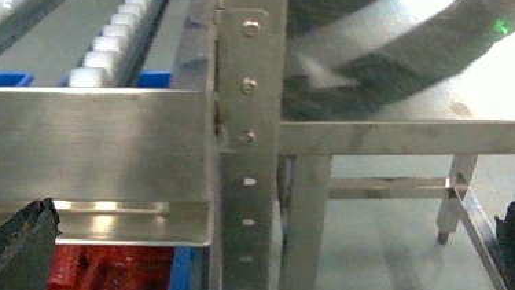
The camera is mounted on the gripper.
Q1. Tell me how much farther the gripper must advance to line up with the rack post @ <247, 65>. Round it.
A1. 11 in

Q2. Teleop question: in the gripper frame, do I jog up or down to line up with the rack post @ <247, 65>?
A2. down

